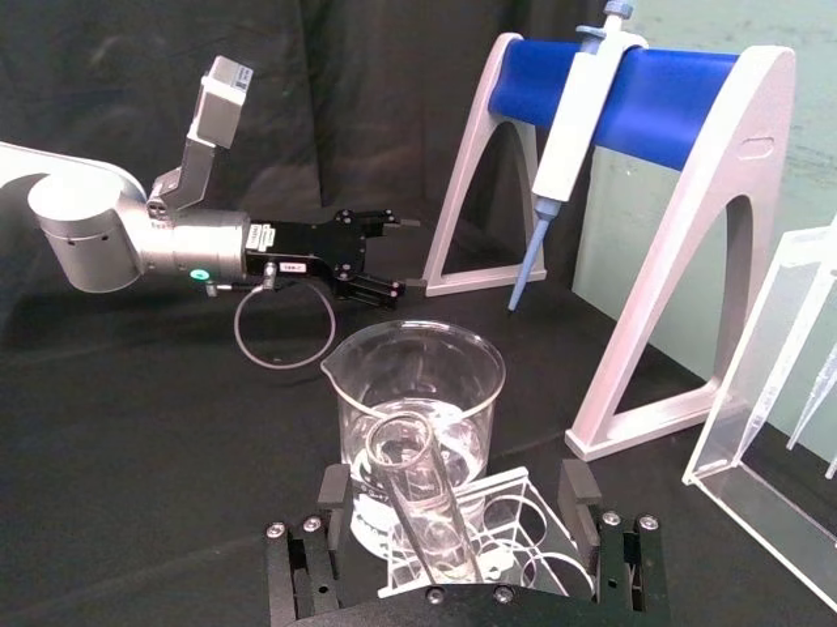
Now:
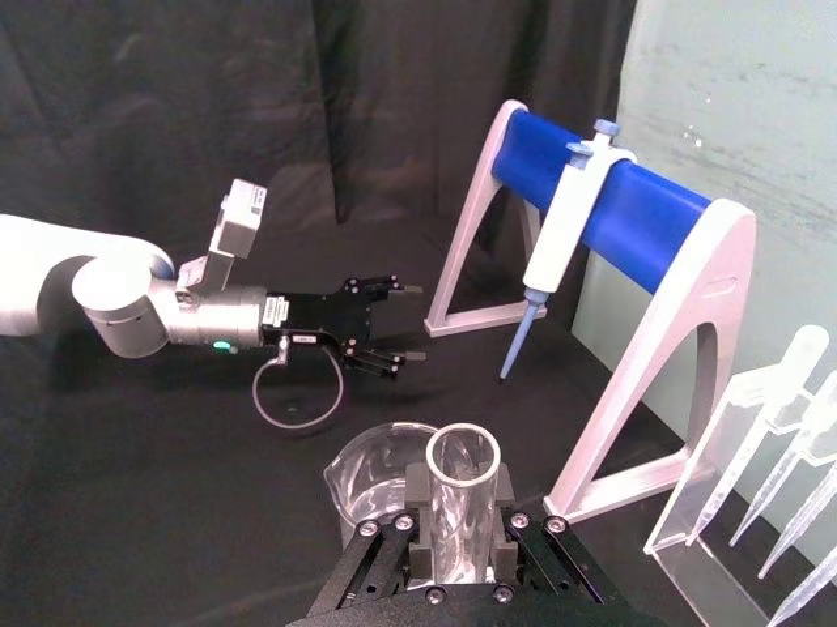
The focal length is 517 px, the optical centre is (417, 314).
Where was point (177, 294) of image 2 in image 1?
[149, 208]
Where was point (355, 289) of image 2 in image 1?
[347, 219]
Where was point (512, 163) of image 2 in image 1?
[511, 91]
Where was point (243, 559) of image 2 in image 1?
[223, 502]
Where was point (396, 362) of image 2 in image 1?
[395, 288]
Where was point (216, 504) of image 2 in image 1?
[191, 449]
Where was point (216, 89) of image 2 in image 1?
[197, 56]
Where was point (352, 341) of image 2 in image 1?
[346, 266]
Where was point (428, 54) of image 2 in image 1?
[413, 29]
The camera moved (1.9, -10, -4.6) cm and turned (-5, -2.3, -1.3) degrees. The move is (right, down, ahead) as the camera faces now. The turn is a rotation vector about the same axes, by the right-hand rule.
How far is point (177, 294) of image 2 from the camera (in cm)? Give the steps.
Same point in image 1: (149, 208)
Lens distortion: small
With the camera's turn undone = (149, 208) rotated by (5, 2.3, 1.3) degrees = (172, 157)
Shift in y = 157 - 294 = -137 px
Pixels from centre = 157 - 314 = -157 px
Depth = (focal length * move down - pixels from centre * move ahead) / shift = (517 * (-10) - (-157) * (-4.6)) / (-137) = (-5170 - 722.2) / (-137) = -5892.2 / (-137) = 43.0 cm
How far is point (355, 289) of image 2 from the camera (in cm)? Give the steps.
Same point in image 1: (347, 219)
Lens distortion: small
With the camera's turn undone = (347, 219) rotated by (5, 2.3, 1.3) degrees = (370, 171)
Shift in y = 171 - 289 = -118 px
Pixels from centre = 171 - 314 = -143 px
Depth = (focal length * move down - pixels from centre * move ahead) / shift = (517 * (-10) - (-143) * (-4.6)) / (-118) = (-5170 - 657.8) / (-118) = -5827.8 / (-118) = 49.4 cm
